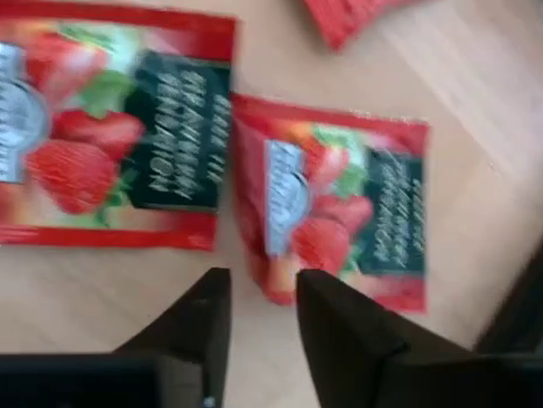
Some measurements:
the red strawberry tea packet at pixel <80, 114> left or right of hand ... left
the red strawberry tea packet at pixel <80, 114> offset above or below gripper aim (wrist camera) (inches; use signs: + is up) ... +1.8
